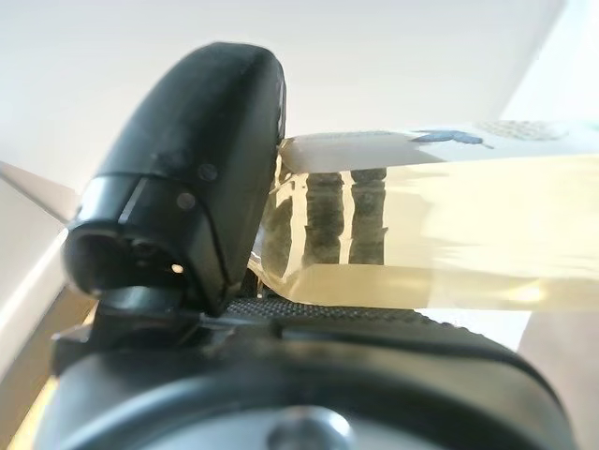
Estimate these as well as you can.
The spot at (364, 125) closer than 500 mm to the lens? Yes
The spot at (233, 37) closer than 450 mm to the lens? Yes
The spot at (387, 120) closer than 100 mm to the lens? No
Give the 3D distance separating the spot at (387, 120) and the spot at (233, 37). 5.3 in
